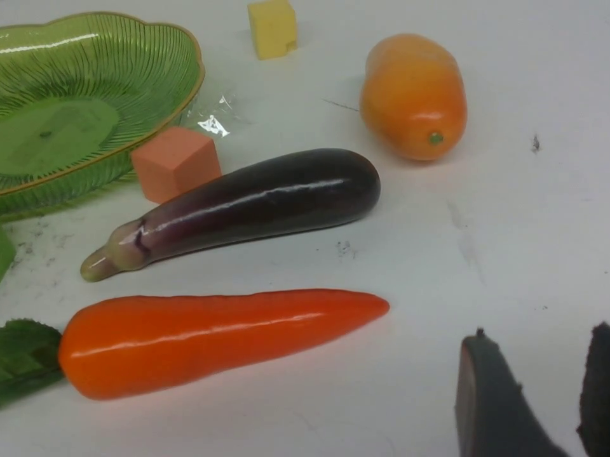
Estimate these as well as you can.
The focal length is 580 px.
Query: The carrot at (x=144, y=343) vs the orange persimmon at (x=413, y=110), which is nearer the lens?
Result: The carrot
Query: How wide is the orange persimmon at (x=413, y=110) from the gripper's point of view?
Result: 6.6 centimeters
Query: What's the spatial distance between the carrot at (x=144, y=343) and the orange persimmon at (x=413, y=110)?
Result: 19.6 centimeters
